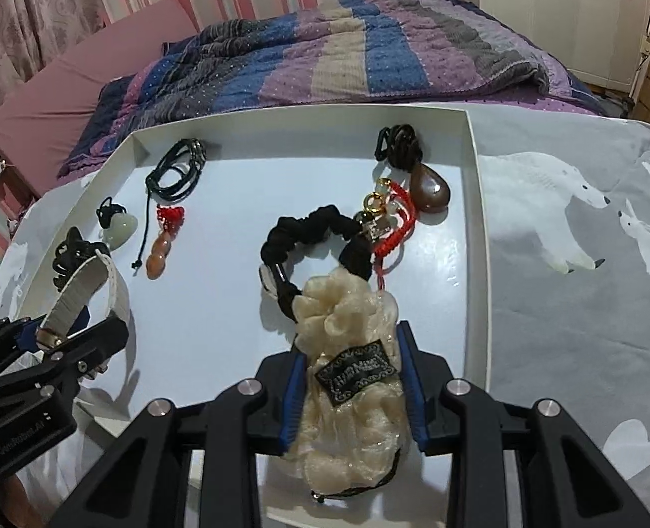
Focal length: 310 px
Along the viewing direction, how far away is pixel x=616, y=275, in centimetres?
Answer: 12.4 centimetres
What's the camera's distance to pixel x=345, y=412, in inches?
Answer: 3.5 inches
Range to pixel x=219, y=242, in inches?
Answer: 7.8 inches
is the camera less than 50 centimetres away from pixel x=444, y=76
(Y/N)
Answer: N
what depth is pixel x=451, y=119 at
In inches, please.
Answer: 7.2 inches
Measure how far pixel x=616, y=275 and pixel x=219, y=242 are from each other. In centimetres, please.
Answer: 25.8 centimetres
